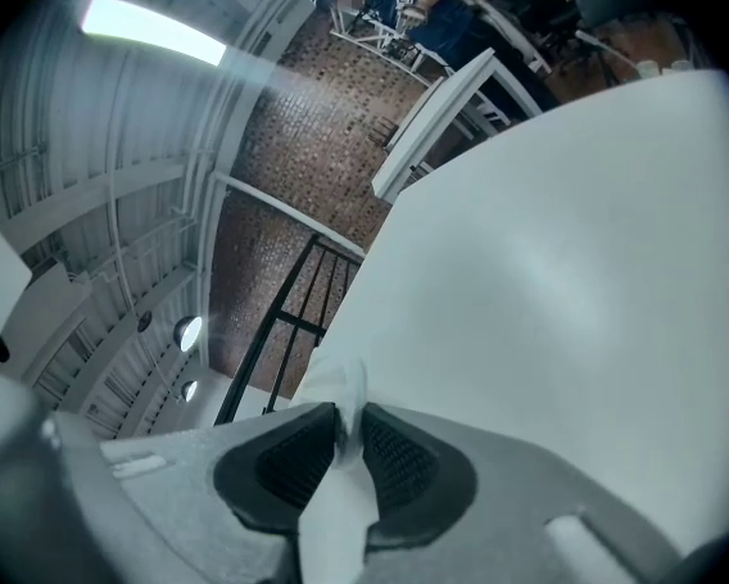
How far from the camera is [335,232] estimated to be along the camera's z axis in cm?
245.7

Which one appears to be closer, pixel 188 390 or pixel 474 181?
pixel 474 181

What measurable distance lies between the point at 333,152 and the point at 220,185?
1586 millimetres

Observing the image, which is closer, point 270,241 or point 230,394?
point 230,394

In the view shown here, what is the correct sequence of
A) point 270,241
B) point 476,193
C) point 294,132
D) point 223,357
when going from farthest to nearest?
point 223,357 > point 270,241 > point 294,132 > point 476,193

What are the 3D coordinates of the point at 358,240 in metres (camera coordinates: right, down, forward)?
(-0.076, -0.719, 2.670)

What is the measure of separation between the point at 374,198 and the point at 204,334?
460.0cm

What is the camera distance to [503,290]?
121 mm

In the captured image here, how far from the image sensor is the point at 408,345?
0.602ft

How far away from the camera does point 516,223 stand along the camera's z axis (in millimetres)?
132

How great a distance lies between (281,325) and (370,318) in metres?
3.71

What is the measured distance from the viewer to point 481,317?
128mm

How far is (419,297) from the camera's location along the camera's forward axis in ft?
0.68

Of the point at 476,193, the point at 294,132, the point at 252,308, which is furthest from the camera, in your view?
the point at 252,308

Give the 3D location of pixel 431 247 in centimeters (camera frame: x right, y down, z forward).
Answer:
(8.3, -5.6, 23.2)

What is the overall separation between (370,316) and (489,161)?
0.873 ft

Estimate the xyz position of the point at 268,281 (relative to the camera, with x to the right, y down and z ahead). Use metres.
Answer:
(-1.593, -0.188, 3.012)

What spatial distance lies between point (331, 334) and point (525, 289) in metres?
0.37

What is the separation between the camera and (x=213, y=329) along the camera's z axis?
364.5cm

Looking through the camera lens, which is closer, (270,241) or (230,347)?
(270,241)

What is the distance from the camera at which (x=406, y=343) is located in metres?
0.19

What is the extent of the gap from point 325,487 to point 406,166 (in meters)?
0.94

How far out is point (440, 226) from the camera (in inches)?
9.24
